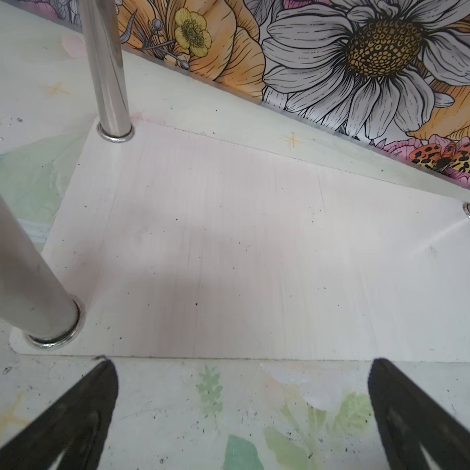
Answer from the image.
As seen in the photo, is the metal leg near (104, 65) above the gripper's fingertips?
Yes.
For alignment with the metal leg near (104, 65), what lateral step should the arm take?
Best guess: 9.8 centimetres left.
